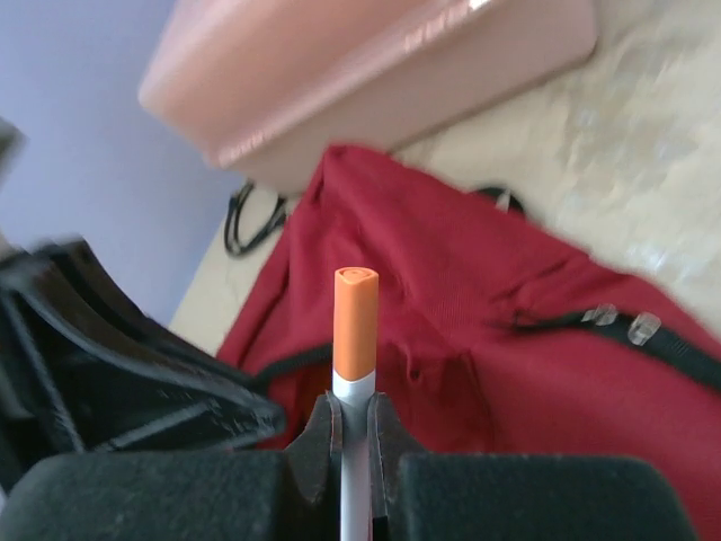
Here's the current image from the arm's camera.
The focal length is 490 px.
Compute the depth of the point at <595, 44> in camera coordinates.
Depth: 0.38 meters.
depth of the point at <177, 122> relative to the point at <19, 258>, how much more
The point at <177, 122> is 0.33 meters farther back.
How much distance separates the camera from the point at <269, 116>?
I'd estimate 0.48 meters.
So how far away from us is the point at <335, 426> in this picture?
That's 0.11 meters.
